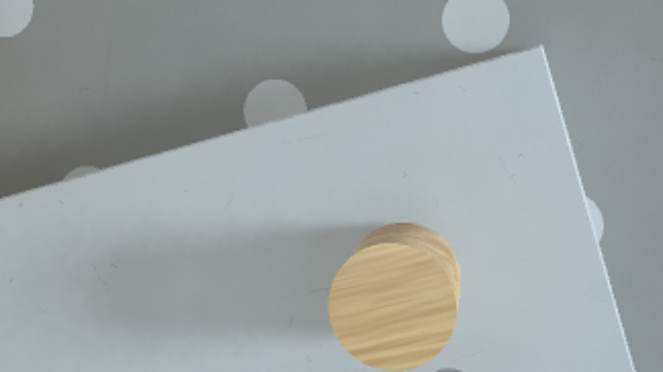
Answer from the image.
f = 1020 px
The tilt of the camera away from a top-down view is 10°.
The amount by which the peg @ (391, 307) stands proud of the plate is 0.027 meters.
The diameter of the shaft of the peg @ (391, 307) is 0.023 meters.
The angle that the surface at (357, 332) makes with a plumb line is 90°.
